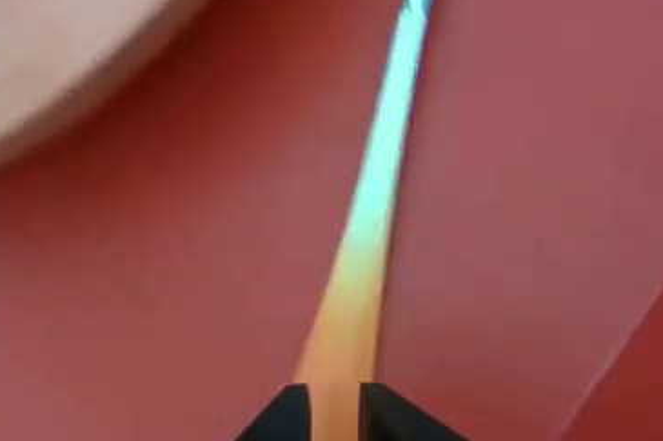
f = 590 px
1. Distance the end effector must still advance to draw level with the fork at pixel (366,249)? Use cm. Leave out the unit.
3.0
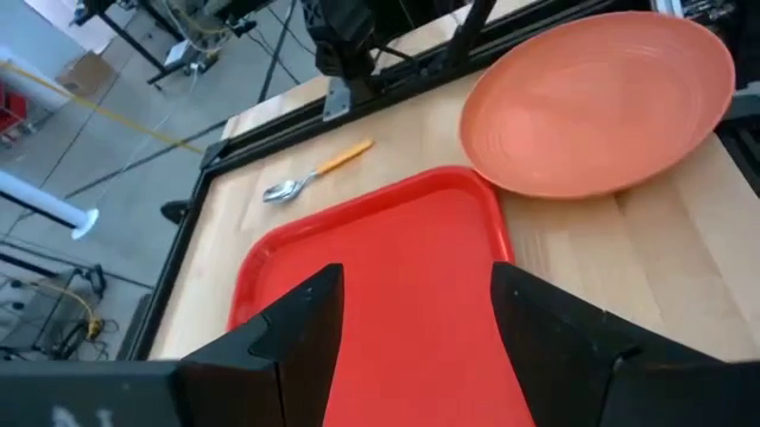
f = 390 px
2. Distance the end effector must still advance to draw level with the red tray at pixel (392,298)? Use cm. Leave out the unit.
26.2
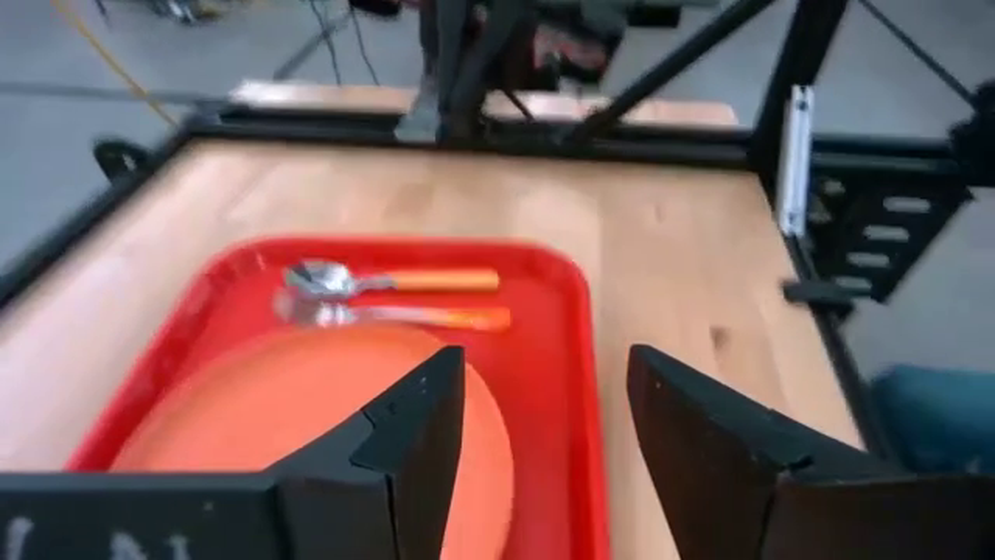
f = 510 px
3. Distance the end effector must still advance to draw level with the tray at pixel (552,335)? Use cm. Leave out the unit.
29.5
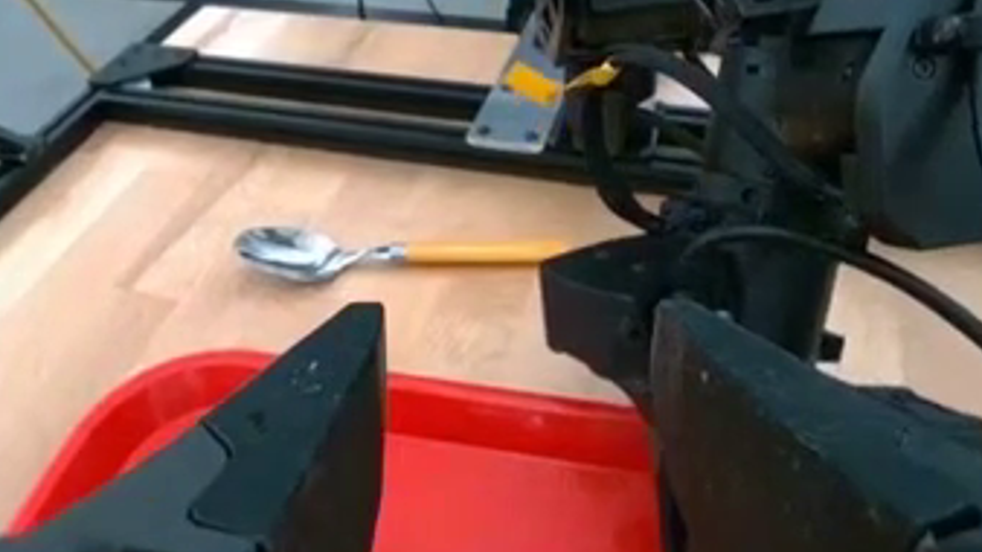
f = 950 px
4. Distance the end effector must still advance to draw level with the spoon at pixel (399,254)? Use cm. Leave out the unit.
40.2
